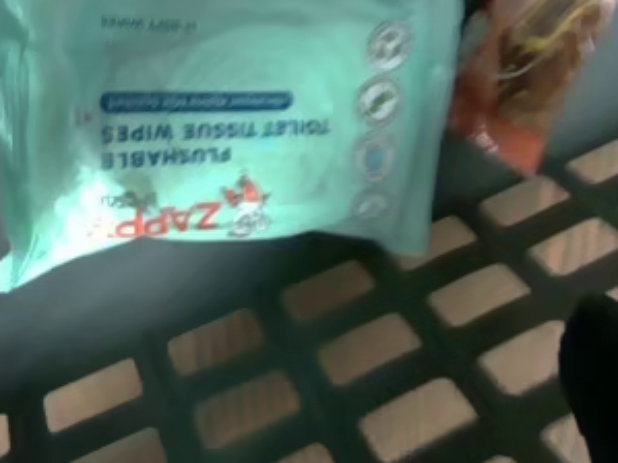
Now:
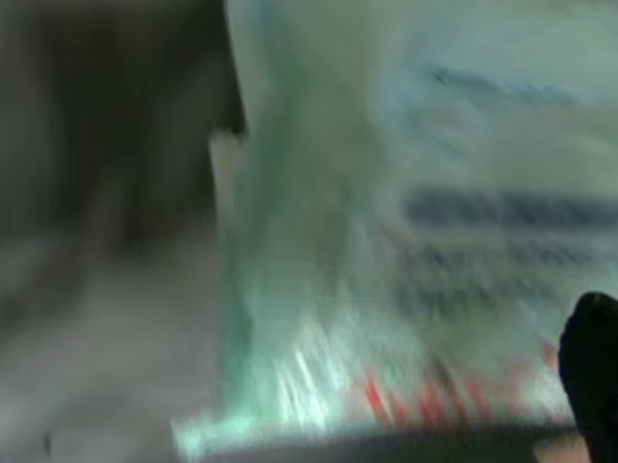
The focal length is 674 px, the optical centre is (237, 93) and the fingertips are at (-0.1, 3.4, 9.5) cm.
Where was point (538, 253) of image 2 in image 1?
[204, 128]
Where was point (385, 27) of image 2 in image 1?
out of view
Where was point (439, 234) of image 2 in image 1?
[131, 121]
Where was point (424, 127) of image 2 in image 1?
[106, 54]
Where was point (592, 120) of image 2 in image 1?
[219, 40]
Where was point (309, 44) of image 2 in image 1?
[24, 9]
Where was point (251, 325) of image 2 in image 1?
[25, 202]
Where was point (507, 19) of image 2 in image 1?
out of view
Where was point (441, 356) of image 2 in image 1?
[144, 195]
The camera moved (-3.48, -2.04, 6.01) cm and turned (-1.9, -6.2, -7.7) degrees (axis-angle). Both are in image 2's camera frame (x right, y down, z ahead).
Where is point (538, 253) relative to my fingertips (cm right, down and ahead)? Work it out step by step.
In image 1: (204, 128)
Lens distortion: small
Corrected for the turn = (204, 128) rotated by (1.9, 6.2, 7.7) degrees = (274, 106)
Shift in x = 274 − 538 = -264 px
Pixels from centre = 274 − 237 = 37 px
Depth = (focal length × move right − pixels from centre × move ahead) ÷ shift = (674 × (-3.48) − 37 × 6.01) ÷ (-264) = (-2345.52 − 222.37) ÷ (-264) = -2567.89 ÷ (-264) = 9.7 cm
Right of the camera = (x − centre x) × depth ÷ focal length = (538 − 237) × 9.7 ÷ 674 = 4.3 cm
Down from the camera = (y − centre y) × depth ÷ focal length = (253 − 93) × 9.7 ÷ 674 = 2.3 cm
From the fingertips = (right, down, depth) − fingertips = (4.3, 2.3, 9.7) − (-0.1, 3.4, 9.5) = (4.4, -1.1, 0.2) cm
Between the fingers? maybe
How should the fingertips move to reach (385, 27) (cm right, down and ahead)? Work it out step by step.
In image 1: out of view, so can't triangulate
Depth by eye ≈ 8.2 cm
Right of the camera = (x − centre x) × depth ÷ focal length = (385 − 237) × 8.2 ÷ 674 = 1.8 cm
Down from the camera = (y − centre y) × depth ÷ focal length = (27 − 93) × 8.2 ÷ 674 = -0.8 cm
From the fingertips = (right, down, depth) − fingertips = (1.8, -0.8, 8.2) − (-0.1, 3.4, 9.5) = (1.9, -4.2, -1.3) cm
Between the fingers? no
